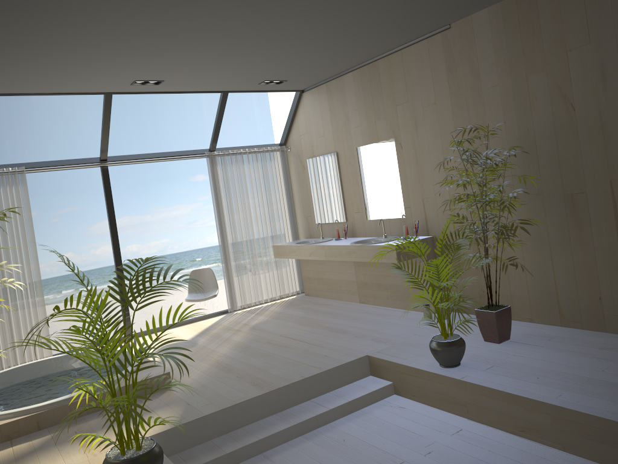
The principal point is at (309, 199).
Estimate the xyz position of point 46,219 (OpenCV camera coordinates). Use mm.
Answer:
(-7466, 559, 15176)

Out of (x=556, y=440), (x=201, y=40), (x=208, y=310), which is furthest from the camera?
(x=208, y=310)

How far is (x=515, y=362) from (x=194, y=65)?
3.77 m

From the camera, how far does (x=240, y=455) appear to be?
11.3 feet

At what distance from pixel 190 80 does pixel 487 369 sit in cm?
399

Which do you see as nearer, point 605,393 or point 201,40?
point 605,393

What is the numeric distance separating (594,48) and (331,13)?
1.97 m

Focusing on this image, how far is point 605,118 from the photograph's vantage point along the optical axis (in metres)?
3.92

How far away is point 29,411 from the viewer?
3.78m

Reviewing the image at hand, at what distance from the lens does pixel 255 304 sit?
706 centimetres

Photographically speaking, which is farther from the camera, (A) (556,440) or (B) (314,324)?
(B) (314,324)

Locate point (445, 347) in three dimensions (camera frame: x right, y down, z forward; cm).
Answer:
(96, 104, 377)

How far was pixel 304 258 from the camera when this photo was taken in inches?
258

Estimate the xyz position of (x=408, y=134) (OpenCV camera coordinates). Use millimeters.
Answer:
(1038, -684, 5586)

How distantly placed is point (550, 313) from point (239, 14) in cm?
348

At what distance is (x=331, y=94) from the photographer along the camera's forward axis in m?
6.57

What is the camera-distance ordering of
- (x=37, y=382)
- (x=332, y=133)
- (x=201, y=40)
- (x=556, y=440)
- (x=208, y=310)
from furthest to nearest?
1. (x=208, y=310)
2. (x=332, y=133)
3. (x=37, y=382)
4. (x=201, y=40)
5. (x=556, y=440)

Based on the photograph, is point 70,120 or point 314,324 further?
point 70,120

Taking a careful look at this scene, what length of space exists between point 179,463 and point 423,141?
11.9ft

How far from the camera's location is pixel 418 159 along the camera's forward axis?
5507 mm

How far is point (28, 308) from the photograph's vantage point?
5.61m

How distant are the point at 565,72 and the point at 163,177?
14134 mm

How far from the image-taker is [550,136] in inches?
169
